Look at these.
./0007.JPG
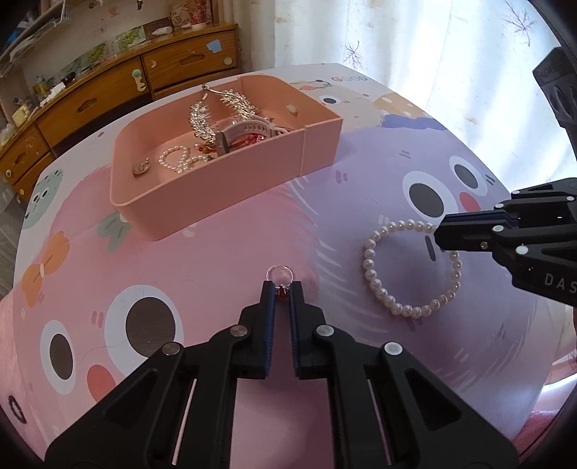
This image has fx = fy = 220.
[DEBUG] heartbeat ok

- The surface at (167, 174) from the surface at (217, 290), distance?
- 12 cm
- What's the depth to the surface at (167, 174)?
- 18 cm
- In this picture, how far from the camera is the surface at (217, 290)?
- 13 cm
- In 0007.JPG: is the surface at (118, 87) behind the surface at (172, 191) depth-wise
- yes
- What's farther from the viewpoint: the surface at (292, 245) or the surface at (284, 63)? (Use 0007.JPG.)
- the surface at (284, 63)
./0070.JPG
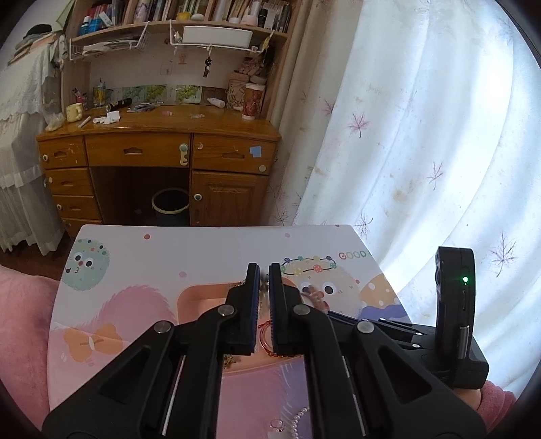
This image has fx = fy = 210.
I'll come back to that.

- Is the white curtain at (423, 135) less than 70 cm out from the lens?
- yes
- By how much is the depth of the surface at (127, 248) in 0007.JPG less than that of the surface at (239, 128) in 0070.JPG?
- 64 cm
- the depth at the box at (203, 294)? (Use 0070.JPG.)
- 28 cm
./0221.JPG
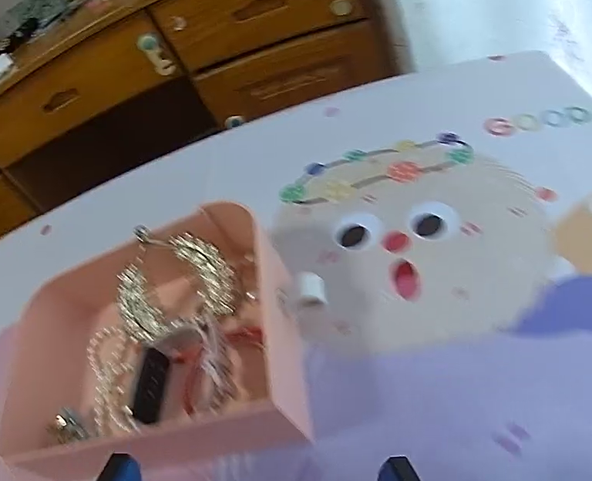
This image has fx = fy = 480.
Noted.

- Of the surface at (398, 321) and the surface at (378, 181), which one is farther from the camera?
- the surface at (378, 181)
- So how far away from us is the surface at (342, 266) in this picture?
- 27 cm
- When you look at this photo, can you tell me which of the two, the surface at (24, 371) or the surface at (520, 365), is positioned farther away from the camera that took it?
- the surface at (24, 371)
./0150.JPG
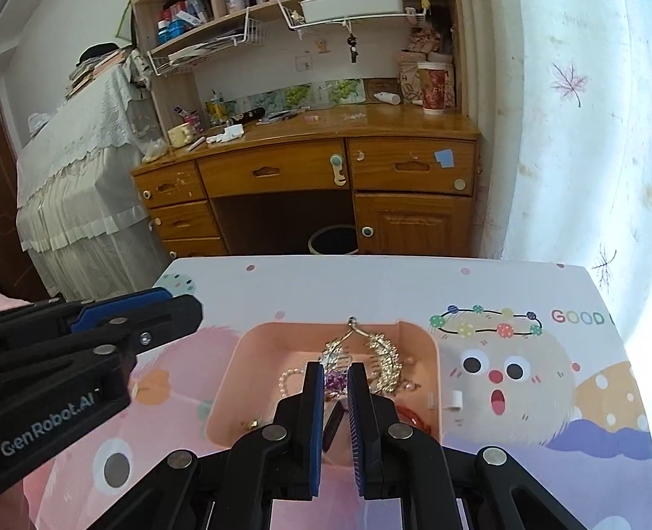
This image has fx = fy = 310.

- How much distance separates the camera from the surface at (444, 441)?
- 21 cm
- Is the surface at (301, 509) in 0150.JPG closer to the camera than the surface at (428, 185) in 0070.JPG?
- yes
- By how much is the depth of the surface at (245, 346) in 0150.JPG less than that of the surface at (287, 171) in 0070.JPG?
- 49 cm
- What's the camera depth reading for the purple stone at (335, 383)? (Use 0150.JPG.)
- 24 cm
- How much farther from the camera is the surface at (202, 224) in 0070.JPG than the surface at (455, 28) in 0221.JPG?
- 55 cm
